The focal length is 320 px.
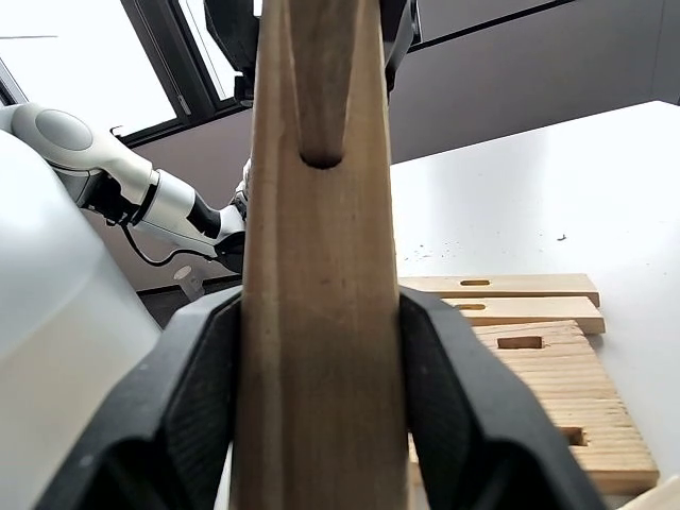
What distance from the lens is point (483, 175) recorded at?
0.629 metres

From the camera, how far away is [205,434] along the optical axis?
0.067 meters

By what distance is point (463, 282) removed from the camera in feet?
1.256

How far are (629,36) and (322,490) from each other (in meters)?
1.618

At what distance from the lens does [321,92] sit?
0.247ft

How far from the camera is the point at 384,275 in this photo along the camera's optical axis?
3.40 inches

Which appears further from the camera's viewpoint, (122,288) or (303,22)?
(122,288)

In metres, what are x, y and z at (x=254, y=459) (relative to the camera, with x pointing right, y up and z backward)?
(-0.017, -0.042, -0.074)

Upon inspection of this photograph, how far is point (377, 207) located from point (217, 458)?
74 millimetres

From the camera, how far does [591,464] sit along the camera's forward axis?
0.199m

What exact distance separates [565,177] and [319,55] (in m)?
0.624

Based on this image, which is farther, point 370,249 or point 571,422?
point 571,422

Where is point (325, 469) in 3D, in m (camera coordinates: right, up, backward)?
(-0.001, -0.044, -0.073)

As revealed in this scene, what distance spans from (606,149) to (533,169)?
0.405 ft

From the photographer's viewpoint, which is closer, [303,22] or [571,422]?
[303,22]

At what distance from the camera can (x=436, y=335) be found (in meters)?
0.069

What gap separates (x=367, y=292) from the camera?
0.278ft

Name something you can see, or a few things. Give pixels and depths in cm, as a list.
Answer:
- leg (320, 267): 8.6 cm
